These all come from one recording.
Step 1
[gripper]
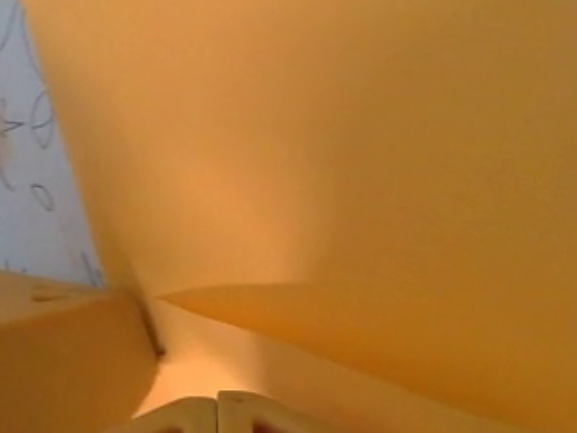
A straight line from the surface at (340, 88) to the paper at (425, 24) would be 1.2 centimetres long.
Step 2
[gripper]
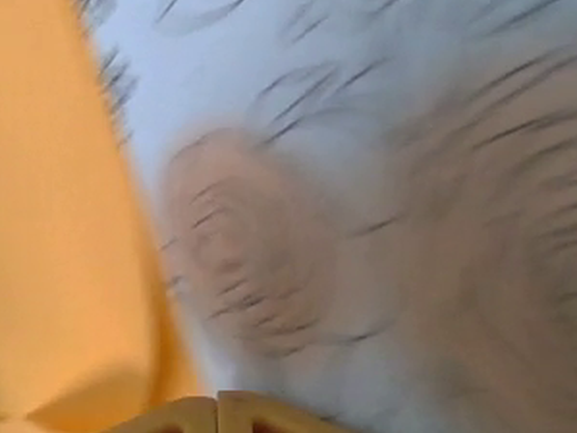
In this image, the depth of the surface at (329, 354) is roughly 8.4 centimetres.
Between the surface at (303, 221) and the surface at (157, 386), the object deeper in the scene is the surface at (157, 386).
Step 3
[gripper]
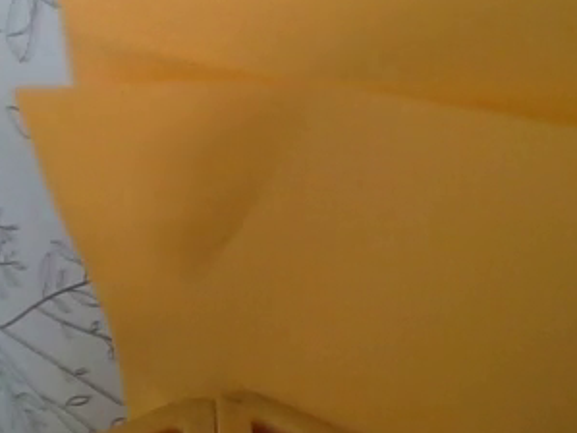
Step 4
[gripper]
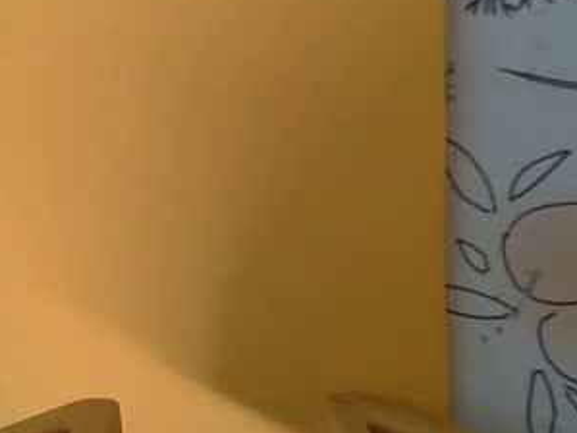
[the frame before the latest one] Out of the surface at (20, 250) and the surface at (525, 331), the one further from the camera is the surface at (20, 250).
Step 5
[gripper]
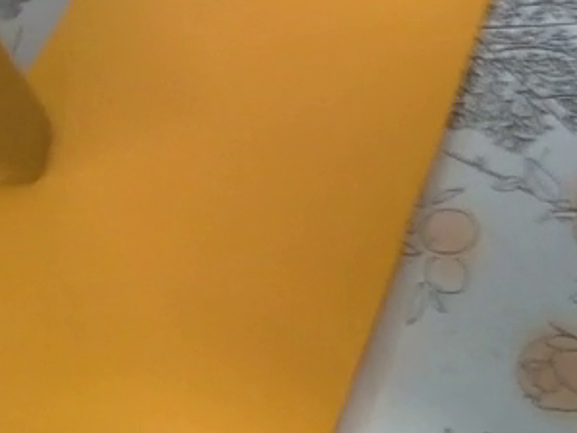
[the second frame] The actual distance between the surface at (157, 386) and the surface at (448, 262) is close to 5.3 centimetres.
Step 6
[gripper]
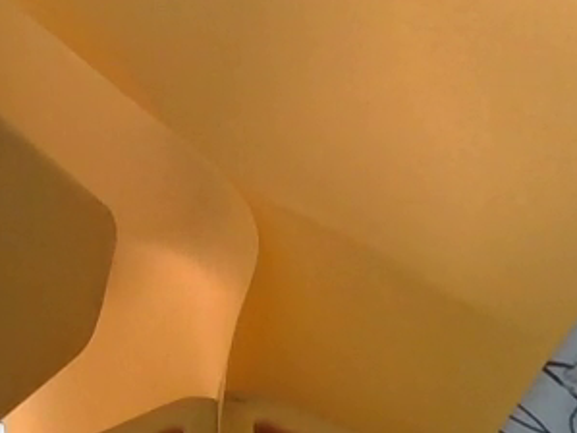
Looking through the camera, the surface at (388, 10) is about 8.9 centimetres away.
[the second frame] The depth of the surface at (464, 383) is 7.3 centimetres.
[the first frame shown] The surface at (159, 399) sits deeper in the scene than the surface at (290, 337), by 2.3 centimetres.
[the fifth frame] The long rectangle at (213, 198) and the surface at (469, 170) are 6.2 centimetres apart.
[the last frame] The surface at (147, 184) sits 9.9 centimetres from the camera.
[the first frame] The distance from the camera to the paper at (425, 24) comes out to 7.4 centimetres.
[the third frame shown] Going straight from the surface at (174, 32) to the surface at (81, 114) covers 2.1 centimetres.
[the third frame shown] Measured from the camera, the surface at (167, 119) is 8.1 centimetres away.
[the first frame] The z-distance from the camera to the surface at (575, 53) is 6.6 centimetres.
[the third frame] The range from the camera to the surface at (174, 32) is 7.7 centimetres.
